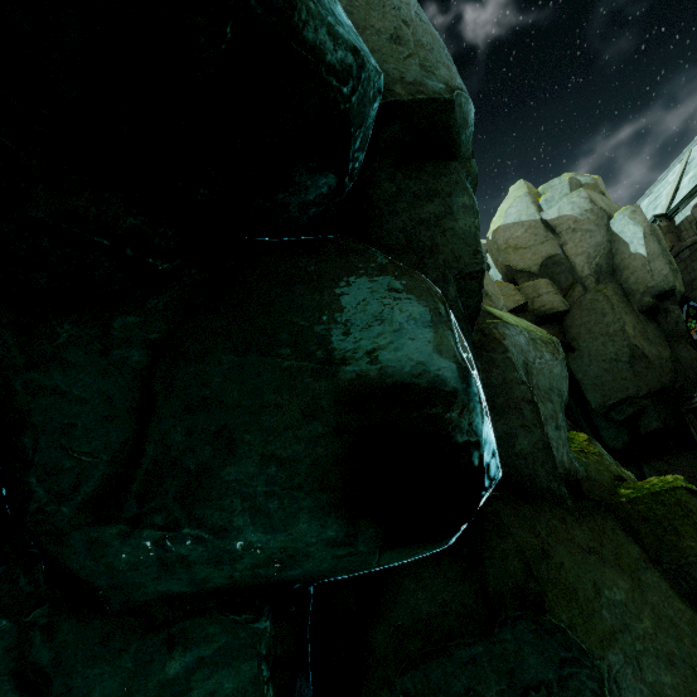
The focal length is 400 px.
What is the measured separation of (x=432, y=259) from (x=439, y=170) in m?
1.47

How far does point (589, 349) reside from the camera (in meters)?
22.9

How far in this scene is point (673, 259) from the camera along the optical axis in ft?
75.1

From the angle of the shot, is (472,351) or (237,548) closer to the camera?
(237,548)

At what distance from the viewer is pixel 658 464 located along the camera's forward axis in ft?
70.1

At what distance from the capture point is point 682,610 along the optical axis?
15.1 ft

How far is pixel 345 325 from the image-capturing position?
3632 millimetres

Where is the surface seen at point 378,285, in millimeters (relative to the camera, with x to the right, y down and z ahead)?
(285, -600, 3861)

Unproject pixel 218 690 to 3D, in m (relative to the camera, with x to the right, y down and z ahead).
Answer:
(-1.19, 3.11, 3.64)

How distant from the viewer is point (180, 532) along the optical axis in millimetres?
3199

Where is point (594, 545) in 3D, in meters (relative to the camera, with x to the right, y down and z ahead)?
(2.99, 2.40, 4.93)

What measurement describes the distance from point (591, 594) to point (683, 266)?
27.2 m

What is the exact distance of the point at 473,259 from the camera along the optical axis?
580 centimetres

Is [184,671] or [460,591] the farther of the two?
[460,591]

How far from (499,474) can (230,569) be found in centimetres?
252

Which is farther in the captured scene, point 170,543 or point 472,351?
point 472,351

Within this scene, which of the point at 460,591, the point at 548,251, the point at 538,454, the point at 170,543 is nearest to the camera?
the point at 170,543

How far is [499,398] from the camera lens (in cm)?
581

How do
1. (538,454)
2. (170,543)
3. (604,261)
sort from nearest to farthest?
(170,543) < (538,454) < (604,261)

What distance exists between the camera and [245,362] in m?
3.59

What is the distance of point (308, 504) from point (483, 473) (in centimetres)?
143

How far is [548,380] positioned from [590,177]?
1034 inches

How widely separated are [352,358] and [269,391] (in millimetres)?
765
